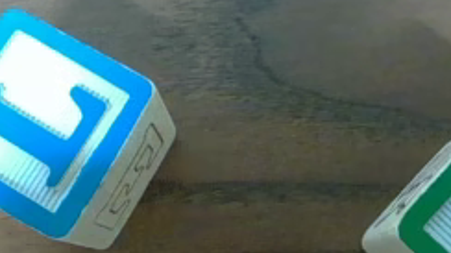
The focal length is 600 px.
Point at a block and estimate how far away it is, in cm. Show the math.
Location: (50, 133)
Edge pixels: (4, 211), (98, 52)
Size in the image = sqrt((98 - 4)^2 + (211 - 52)^2) = 185 px
True size ≈ 3.0 cm
Distance from the camera = focal length * true size / size in the image = 600 * 3.0 / 185 = 9.7 cm
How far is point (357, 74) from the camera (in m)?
0.130
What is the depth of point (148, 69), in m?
0.131
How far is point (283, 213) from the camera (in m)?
0.125
